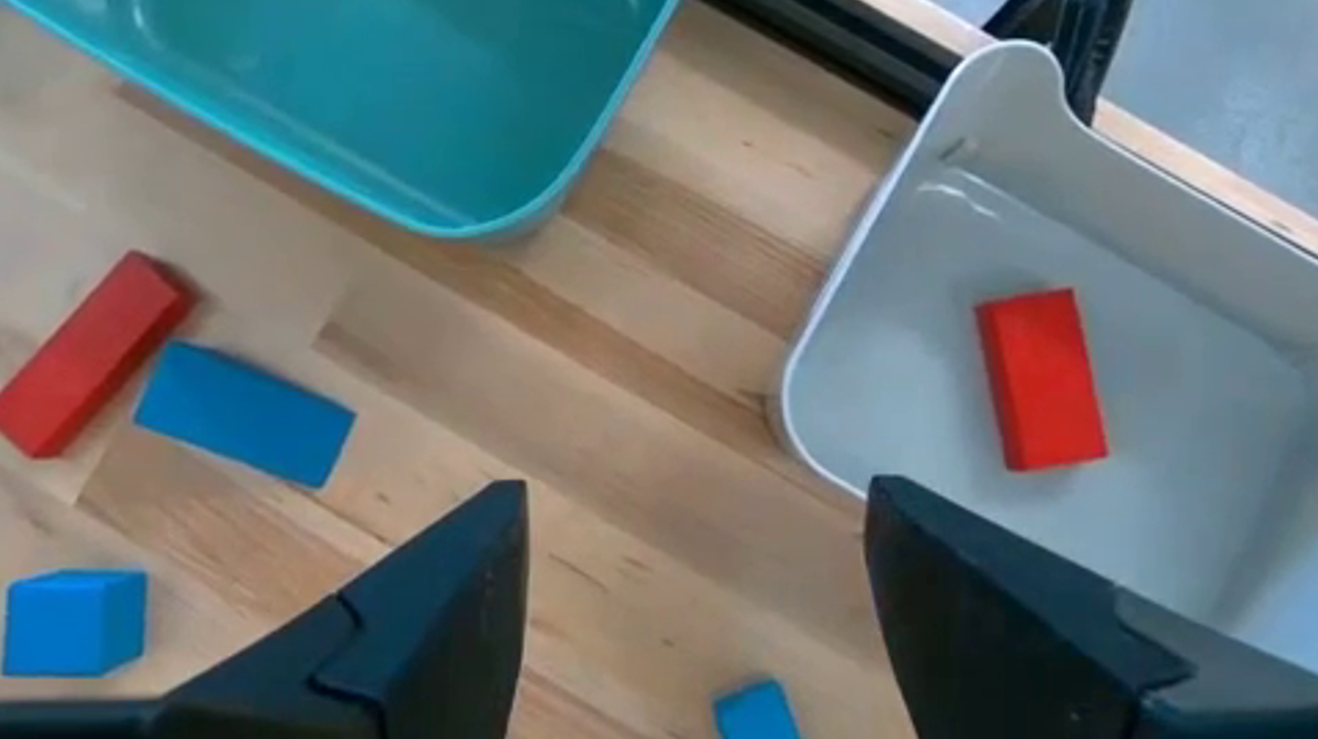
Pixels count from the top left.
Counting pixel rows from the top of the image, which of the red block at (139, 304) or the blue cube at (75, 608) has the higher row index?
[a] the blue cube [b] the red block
a
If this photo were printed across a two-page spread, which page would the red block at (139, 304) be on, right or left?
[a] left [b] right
a
